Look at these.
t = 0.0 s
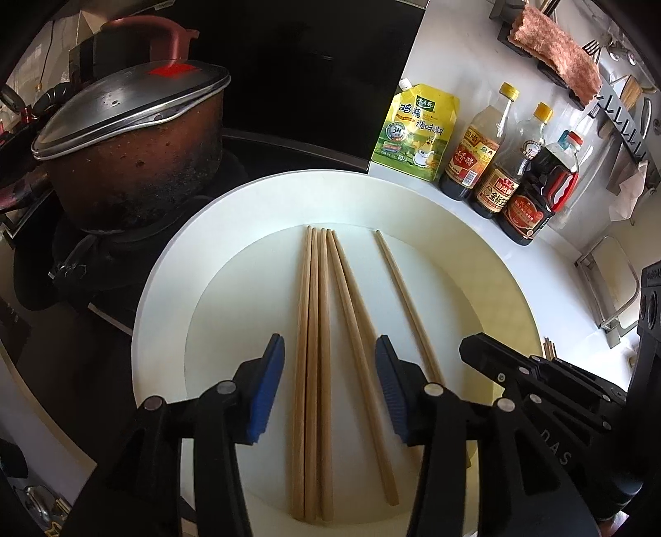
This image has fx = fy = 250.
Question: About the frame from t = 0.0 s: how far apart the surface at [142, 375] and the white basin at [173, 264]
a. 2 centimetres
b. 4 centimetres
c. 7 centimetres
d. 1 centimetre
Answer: c. 7 centimetres

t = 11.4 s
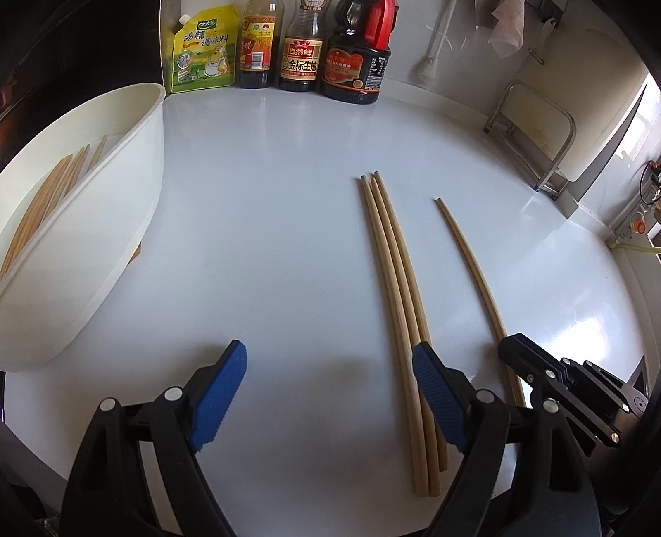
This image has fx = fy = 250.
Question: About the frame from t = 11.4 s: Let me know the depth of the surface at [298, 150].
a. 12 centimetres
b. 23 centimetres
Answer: b. 23 centimetres

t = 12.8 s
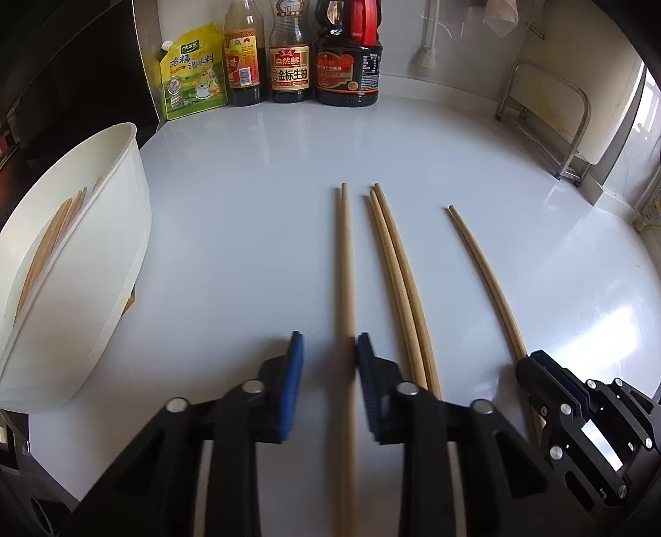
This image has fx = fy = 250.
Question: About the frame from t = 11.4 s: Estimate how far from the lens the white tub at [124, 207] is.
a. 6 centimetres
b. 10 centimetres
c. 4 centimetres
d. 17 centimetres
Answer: b. 10 centimetres

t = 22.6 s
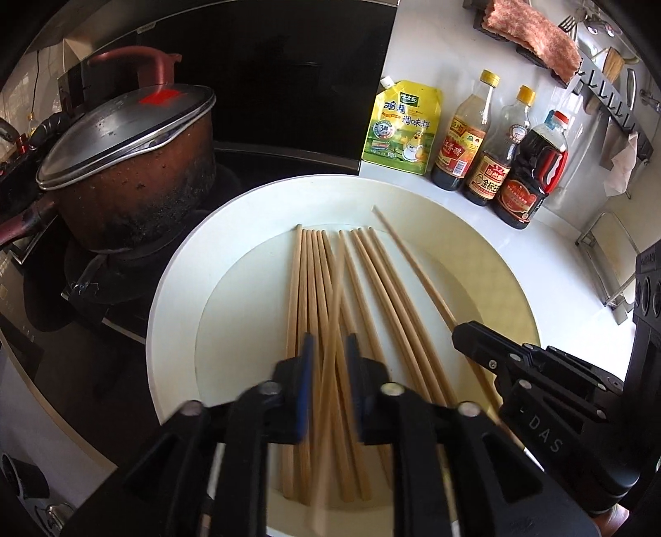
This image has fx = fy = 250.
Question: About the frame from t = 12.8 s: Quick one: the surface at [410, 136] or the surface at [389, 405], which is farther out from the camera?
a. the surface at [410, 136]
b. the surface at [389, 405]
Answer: a. the surface at [410, 136]

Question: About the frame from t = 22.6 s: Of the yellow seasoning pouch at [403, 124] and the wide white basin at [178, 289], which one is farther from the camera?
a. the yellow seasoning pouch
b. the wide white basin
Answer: a. the yellow seasoning pouch

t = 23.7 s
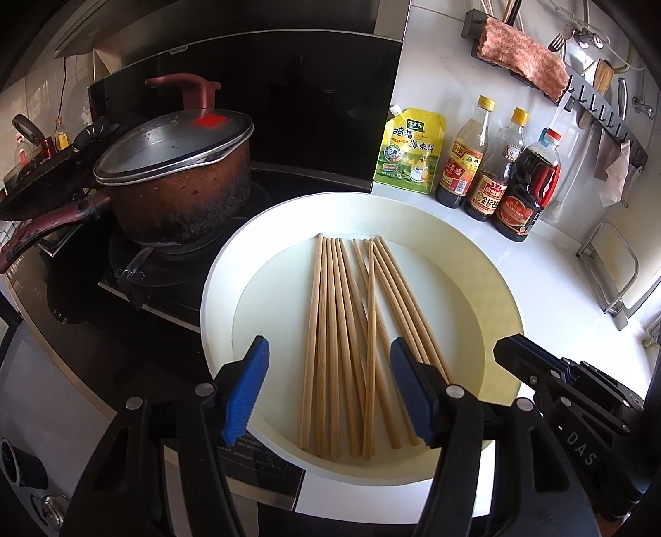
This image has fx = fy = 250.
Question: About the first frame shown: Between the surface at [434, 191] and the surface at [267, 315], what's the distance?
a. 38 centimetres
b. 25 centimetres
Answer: a. 38 centimetres

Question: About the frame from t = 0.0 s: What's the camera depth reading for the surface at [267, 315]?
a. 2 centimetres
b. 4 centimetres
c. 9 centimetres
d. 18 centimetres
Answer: d. 18 centimetres

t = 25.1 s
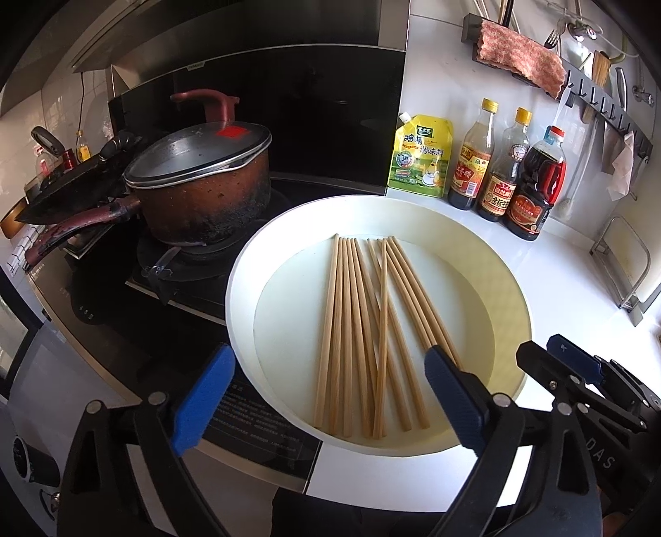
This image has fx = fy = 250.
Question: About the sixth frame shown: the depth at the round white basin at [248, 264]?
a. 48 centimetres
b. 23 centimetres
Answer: b. 23 centimetres

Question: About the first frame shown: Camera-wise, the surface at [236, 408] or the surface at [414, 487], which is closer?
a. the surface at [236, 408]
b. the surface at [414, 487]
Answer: a. the surface at [236, 408]

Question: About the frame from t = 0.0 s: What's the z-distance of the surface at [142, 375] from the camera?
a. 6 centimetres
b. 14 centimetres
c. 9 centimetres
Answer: c. 9 centimetres

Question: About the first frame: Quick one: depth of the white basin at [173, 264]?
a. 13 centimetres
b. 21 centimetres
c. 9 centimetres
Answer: a. 13 centimetres

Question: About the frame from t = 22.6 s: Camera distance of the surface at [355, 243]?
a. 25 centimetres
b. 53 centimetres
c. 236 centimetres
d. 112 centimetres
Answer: a. 25 centimetres

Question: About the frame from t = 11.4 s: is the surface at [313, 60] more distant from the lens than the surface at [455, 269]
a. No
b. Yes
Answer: b. Yes

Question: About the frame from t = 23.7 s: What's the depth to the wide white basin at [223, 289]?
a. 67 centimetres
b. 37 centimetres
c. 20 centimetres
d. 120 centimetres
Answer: c. 20 centimetres

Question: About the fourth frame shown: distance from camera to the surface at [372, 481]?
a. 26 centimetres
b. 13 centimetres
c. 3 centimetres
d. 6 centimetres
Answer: b. 13 centimetres

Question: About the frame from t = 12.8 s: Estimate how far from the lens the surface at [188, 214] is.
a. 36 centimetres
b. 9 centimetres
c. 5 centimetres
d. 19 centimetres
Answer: d. 19 centimetres

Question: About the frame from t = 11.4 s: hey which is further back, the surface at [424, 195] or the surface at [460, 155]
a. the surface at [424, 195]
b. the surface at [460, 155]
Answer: b. the surface at [460, 155]

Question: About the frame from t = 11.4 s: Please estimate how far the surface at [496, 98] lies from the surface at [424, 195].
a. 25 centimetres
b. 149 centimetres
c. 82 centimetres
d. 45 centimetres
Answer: d. 45 centimetres

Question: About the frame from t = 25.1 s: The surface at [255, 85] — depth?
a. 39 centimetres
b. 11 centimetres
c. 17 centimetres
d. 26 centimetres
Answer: a. 39 centimetres

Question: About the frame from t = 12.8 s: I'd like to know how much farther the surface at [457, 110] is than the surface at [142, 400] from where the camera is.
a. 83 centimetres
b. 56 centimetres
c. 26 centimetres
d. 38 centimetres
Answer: c. 26 centimetres

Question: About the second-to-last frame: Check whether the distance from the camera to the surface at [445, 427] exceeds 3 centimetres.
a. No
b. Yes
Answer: b. Yes

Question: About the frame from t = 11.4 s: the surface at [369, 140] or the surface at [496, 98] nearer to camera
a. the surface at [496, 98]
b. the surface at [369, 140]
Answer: b. the surface at [369, 140]

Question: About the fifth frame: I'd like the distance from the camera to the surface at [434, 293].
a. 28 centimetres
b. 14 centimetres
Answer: a. 28 centimetres

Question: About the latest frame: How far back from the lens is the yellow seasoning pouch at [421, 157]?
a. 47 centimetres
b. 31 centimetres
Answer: a. 47 centimetres

